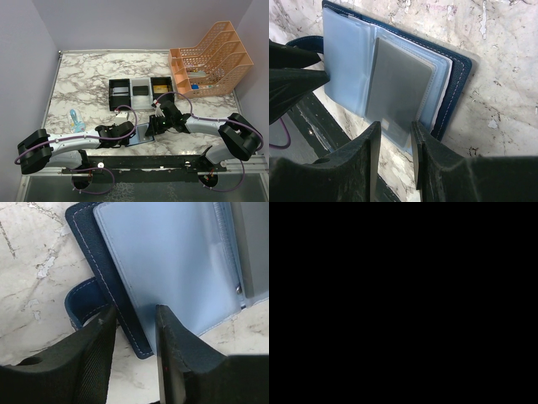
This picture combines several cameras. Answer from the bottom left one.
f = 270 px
Question: On which side, left or right, of the fingers is the card holder at (156,243)? Answer in a sentence.
Answer: Relative to the gripper, the card holder at (156,243) is on the right.

